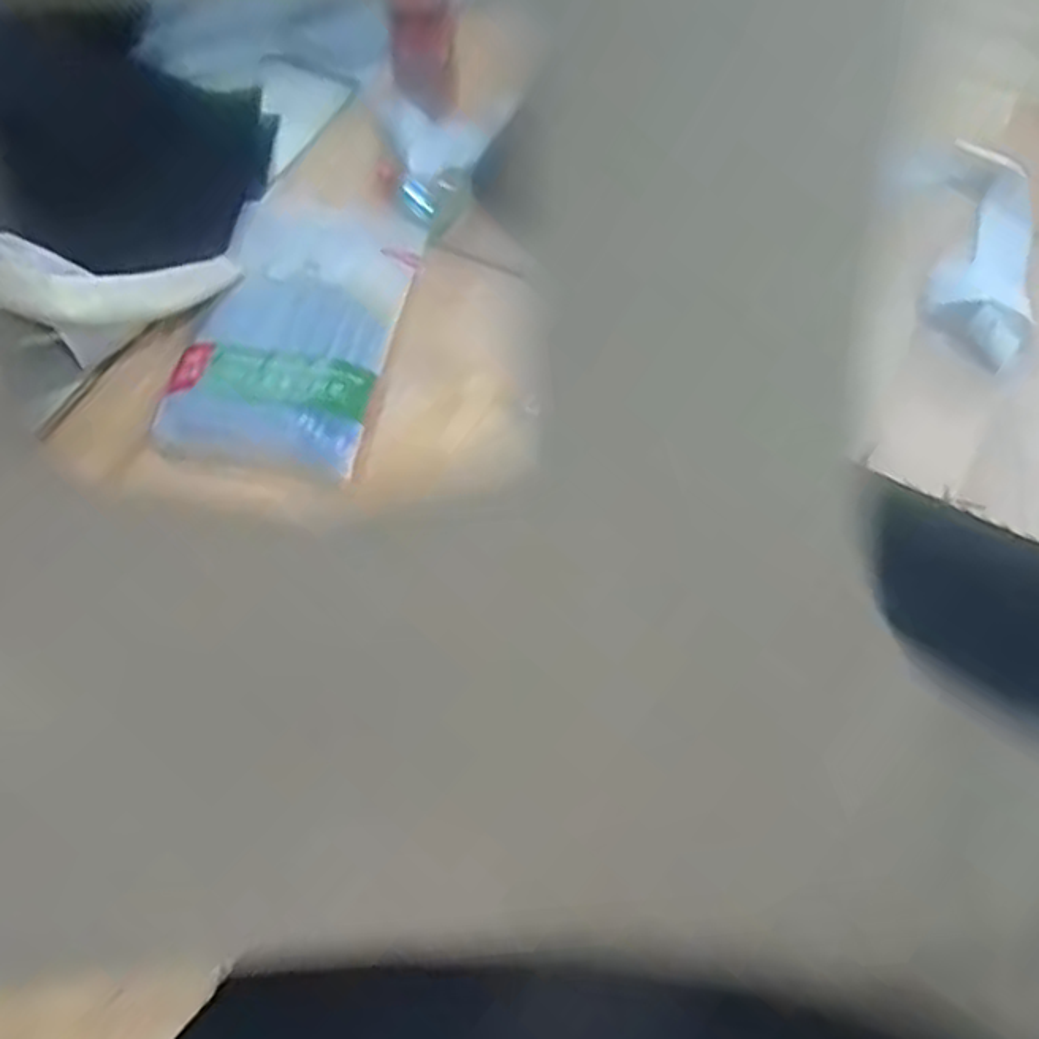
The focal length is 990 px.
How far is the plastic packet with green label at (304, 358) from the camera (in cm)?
54.6
